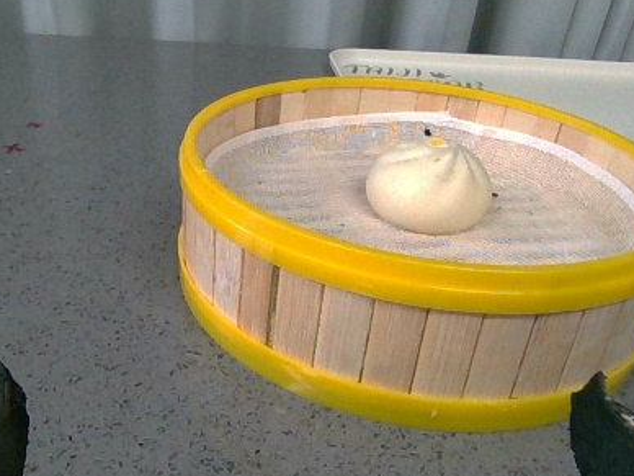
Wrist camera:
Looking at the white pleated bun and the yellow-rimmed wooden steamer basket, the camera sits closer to the yellow-rimmed wooden steamer basket.
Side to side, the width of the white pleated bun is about 0.05 m.
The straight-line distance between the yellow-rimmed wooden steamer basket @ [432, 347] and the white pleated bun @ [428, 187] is 0.10 m.
